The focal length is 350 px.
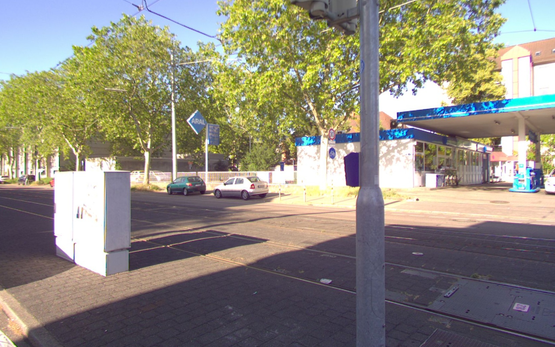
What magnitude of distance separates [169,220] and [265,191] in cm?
1170

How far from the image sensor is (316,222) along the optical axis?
946 cm

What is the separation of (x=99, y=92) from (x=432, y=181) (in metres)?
26.3

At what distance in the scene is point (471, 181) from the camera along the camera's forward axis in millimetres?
34366

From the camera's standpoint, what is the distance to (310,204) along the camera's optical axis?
59.5 feet

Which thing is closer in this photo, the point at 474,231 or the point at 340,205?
the point at 474,231

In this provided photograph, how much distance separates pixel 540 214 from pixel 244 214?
10426mm

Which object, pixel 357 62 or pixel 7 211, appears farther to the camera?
pixel 7 211

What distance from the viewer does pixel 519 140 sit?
49.3 m

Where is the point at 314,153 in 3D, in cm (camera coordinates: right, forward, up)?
(300, 2785, 154)

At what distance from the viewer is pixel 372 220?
10195mm

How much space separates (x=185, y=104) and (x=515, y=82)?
45.7m

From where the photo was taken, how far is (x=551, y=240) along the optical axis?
267 inches

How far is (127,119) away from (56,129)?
1354cm

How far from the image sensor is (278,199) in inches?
817

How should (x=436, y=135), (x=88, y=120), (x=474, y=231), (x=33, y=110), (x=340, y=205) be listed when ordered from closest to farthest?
1. (x=474, y=231)
2. (x=340, y=205)
3. (x=436, y=135)
4. (x=88, y=120)
5. (x=33, y=110)

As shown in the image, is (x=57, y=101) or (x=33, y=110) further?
(x=33, y=110)

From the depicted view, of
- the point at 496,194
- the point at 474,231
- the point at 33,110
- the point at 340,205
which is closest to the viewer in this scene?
the point at 474,231

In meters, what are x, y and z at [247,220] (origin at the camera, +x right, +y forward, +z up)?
(-0.87, 10.10, -1.32)

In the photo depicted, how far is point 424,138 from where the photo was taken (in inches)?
948

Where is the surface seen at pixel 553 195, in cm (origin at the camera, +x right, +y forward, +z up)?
(1453, 1845, -114)

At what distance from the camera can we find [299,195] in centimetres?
2200

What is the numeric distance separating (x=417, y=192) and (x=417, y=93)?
572 centimetres
